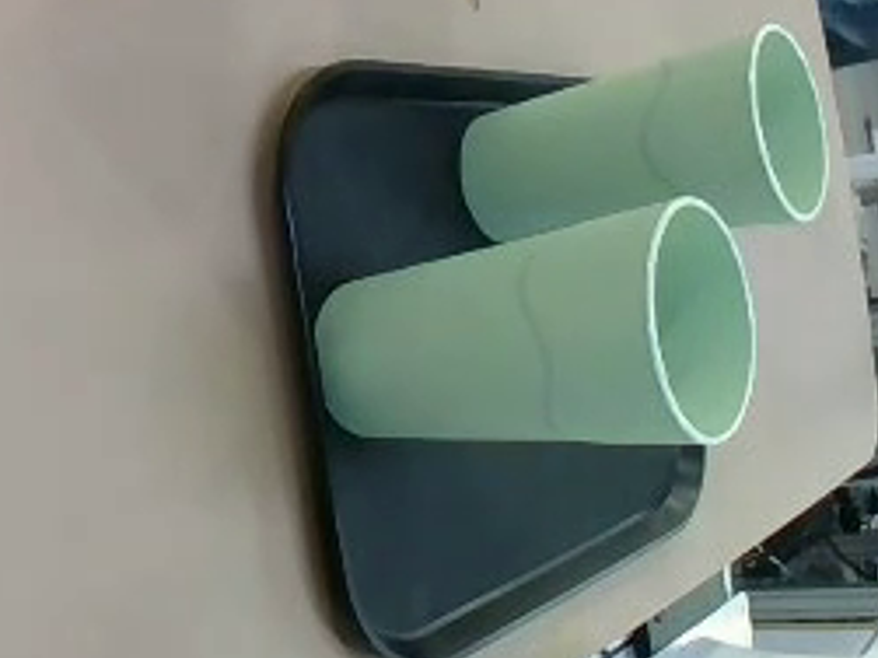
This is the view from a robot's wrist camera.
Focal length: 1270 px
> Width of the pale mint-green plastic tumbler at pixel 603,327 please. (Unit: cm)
about 7.1 cm
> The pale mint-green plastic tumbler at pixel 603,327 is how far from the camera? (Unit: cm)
about 40.9 cm
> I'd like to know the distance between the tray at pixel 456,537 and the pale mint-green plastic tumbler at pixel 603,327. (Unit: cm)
about 19.1 cm
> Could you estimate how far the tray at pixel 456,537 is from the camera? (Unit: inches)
about 22.4 in
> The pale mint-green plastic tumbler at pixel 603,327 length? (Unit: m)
about 0.169 m
